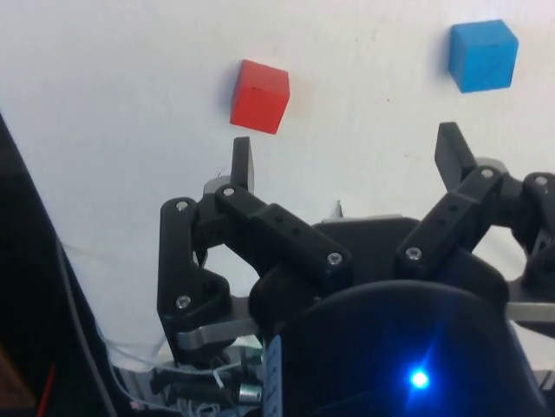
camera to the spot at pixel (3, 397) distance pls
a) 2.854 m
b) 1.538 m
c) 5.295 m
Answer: b) 1.538 m
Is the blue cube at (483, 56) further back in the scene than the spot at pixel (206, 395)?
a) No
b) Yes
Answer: a) No
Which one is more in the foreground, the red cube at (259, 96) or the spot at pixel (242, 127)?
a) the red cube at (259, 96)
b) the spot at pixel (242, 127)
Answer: a) the red cube at (259, 96)
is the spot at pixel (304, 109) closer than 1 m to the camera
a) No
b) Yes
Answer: b) Yes
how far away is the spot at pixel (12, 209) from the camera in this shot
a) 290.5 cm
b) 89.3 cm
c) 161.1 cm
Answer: c) 161.1 cm
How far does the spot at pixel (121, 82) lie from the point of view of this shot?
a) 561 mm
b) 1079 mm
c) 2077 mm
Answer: a) 561 mm
